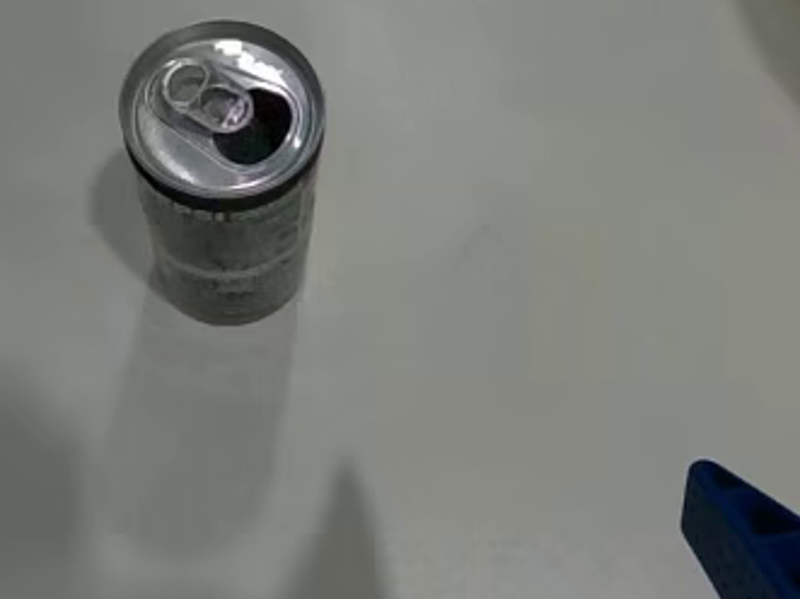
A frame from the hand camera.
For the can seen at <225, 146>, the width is 46 millimeters.
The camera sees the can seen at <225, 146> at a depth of 232 millimeters.
